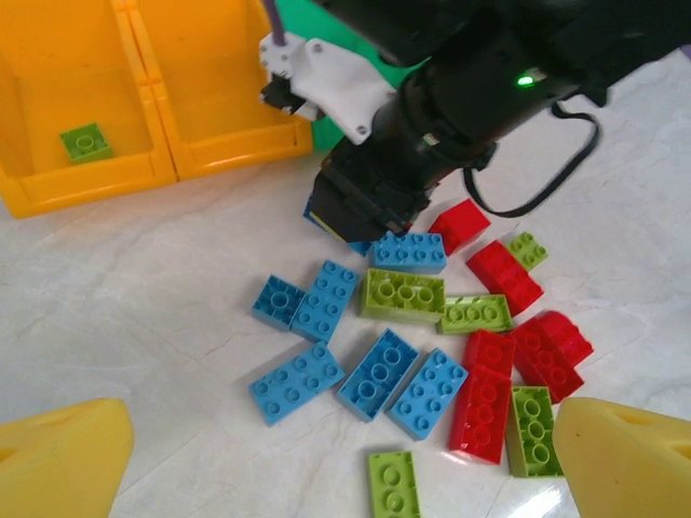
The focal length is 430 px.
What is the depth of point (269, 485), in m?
0.29
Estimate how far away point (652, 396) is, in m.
0.37
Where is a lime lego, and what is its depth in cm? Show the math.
Position in the image: (84, 140)
Edge pixels: (67, 151), (105, 138)
Size in pixels = sqrt((105 - 67)**2 + (151 - 138)**2) = 40 px
True size ~ 3.2 cm
Depth = focal length * true size / size in pixels = 430 * 3.2 / 40 = 34.4 cm
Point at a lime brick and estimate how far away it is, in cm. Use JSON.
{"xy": [394, 486], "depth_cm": 28.8}
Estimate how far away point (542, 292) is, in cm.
37.1
